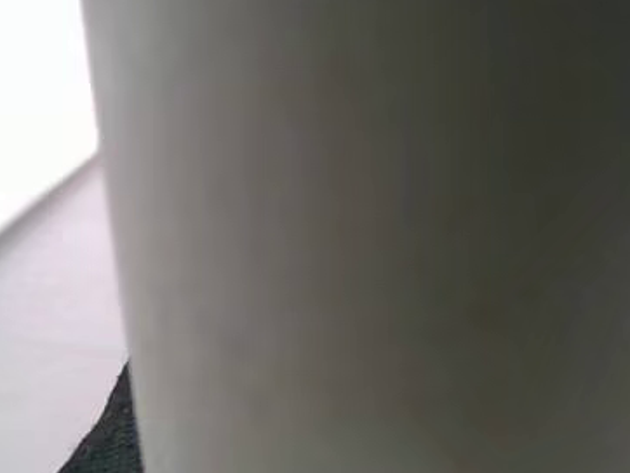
Looking at this photo, is point (319, 195) farther from the camera than point (312, 99)? True or false? -> False
What distance is there between point (467, 418) and point (312, 99)? Roughly is fine. Write numbers in words. -> Forty-five millimetres
Tell me how far into the scene point (225, 117) sits, measured from the camera. Roughly is fine. Write numbers in words. -> Sixty-nine millimetres
How far away from the viewer does point (319, 397) sit? Roughly is fine. Write numbers in words. -> Sixty-seven millimetres
Point (467, 418): less than 100 millimetres from camera? True or false? -> True
